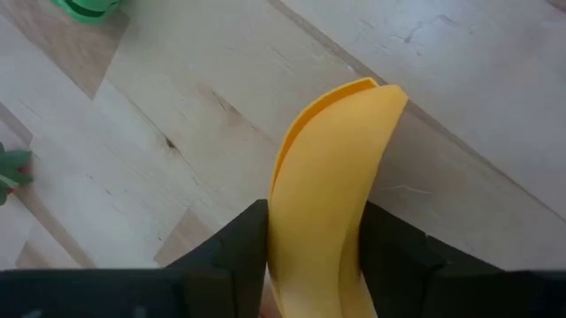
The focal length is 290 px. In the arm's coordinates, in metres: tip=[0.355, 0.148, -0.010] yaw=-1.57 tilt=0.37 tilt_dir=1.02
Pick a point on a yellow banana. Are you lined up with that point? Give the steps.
Yellow banana: pixel (327, 177)
Going straight down, the gripper lands at: (311, 209)
Offset right in the image ~ 0.010 m
Offset up in the image ~ 0.018 m
Image right, in the arm's axes = (cos(yaw), sin(yaw)) = (cos(-1.57), sin(-1.57)) = (0.001, -1.000)
Image up, in the arm's axes = (-sin(yaw), cos(yaw)) = (1.000, 0.001)
Move = offset right * image right + offset up * image up = 0.010 * (0.001, -1.000) + 0.018 * (1.000, 0.001) = (0.018, -0.010) m
New position = tip + move = (0.355, 0.148) + (0.018, -0.010) = (0.373, 0.138) m
Length of the move = sqrt(0.018**2 + (-0.010)**2) = 0.021 m
Lined up (within 0.02 m)? 0.021 >= 0.02, so no
